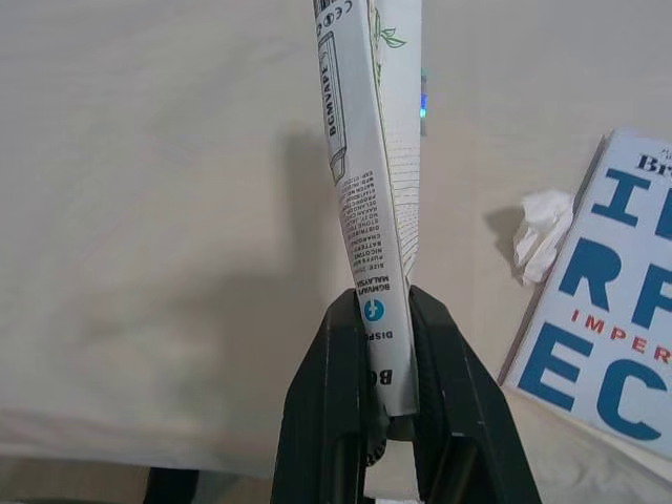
the crumpled white tissue near x=543, y=232 how wide
[1] 0.027 m
[2] 0.015 m
=> 1
Actual length of the crumpled white tissue near x=543, y=232, please.
[1] 0.108 m
[2] 0.076 m
[3] 0.053 m
[4] 0.154 m
=> 3
Is the flat white tube near x=373, y=158 or the crumpled white tissue near x=543, y=232 the nearer one?
[1] the crumpled white tissue
[2] the flat white tube
=> 2
Compute the norm of the vector from the crumpled white tissue near x=543, y=232 to the flat white tube near x=373, y=158.
[1] 0.106 m
[2] 0.181 m
=> 2
